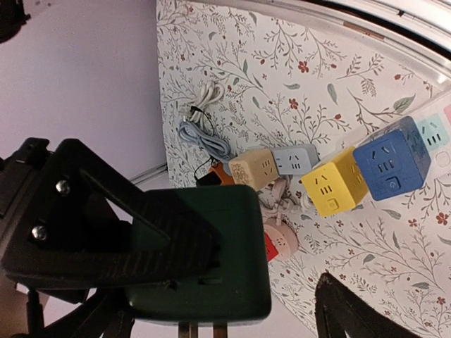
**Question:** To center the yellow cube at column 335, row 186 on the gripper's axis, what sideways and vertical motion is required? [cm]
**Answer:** Move the gripper 12.4 centimetres right and 3.8 centimetres down.

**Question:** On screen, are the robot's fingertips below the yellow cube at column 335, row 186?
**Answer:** Yes.

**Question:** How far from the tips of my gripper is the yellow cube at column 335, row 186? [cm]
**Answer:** roughly 20.1 centimetres

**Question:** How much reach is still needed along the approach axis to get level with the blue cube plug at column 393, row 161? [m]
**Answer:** Still 0.103 metres.

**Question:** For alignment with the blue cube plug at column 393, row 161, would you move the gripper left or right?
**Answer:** I'm going with right.

